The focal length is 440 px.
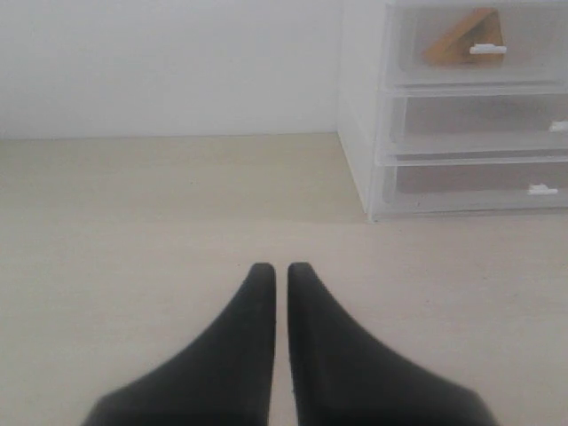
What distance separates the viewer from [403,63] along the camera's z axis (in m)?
0.400

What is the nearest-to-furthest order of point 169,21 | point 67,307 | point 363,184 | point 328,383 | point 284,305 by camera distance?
point 328,383
point 284,305
point 67,307
point 363,184
point 169,21

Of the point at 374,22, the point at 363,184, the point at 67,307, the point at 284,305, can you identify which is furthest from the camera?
the point at 363,184

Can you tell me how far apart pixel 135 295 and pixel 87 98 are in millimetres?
380

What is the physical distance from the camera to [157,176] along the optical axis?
21.98 inches

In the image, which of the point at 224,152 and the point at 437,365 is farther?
the point at 224,152

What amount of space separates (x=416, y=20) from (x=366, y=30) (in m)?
0.095

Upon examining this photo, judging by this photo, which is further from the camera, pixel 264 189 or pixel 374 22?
pixel 264 189

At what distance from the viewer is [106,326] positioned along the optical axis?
347 millimetres

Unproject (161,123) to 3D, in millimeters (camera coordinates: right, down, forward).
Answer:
(-184, -105, 664)

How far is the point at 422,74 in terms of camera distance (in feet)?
1.337

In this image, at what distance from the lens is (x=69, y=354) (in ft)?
1.061

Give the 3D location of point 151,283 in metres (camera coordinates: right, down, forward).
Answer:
(-0.116, 0.080, 0.388)

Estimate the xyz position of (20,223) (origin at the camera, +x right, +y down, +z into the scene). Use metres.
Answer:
(-0.277, 0.032, 0.468)

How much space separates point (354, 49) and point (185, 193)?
0.268 m

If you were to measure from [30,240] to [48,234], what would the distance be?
0.053 ft

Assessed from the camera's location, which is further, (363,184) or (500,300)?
(363,184)

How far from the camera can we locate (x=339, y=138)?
0.665m

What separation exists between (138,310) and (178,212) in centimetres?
14.5

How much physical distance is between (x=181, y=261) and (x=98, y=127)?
34.9 cm

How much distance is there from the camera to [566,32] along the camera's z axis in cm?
38.4

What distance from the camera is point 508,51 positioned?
39.5 centimetres

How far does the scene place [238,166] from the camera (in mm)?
583
